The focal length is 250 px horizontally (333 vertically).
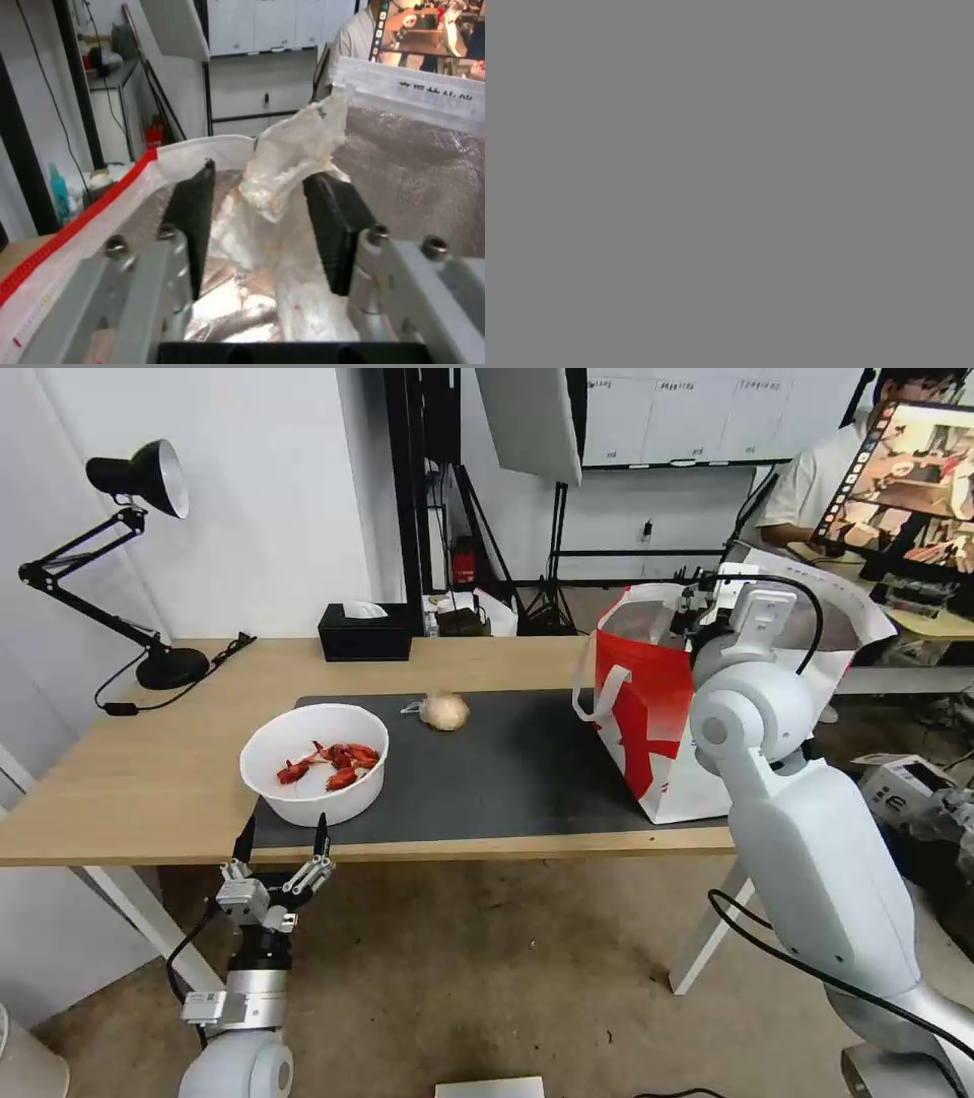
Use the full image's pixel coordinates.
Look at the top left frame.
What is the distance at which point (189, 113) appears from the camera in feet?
9.171

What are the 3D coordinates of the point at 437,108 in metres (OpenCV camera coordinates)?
(0.171, -0.047, 0.214)

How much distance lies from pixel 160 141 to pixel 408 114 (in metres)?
2.529

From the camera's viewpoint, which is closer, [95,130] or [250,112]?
[95,130]

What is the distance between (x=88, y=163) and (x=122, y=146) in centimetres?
46.4

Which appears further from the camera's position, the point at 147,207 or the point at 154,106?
the point at 154,106

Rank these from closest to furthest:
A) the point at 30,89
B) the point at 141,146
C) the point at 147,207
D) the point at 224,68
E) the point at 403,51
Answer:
the point at 147,207 → the point at 30,89 → the point at 403,51 → the point at 141,146 → the point at 224,68

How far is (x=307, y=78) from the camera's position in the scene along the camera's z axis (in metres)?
2.939

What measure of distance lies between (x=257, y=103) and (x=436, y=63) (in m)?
2.019

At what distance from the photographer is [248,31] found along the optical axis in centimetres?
245.6

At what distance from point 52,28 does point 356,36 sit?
5.562ft

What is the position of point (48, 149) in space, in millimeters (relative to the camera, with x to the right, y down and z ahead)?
(-733, -84, 914)

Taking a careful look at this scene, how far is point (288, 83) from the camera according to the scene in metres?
2.905

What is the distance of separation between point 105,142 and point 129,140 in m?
0.162

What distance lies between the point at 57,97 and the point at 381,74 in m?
1.189

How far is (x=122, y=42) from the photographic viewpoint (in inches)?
84.83

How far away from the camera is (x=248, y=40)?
248.6 cm

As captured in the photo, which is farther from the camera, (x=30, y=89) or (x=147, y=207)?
(x=30, y=89)

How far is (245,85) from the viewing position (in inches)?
109.63

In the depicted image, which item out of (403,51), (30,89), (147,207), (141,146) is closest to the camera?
(147,207)

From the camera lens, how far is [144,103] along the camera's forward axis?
8.064 feet

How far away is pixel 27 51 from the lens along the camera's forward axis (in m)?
0.849

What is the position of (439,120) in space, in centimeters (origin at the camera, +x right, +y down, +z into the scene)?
(17.3, -3.9, 21.4)
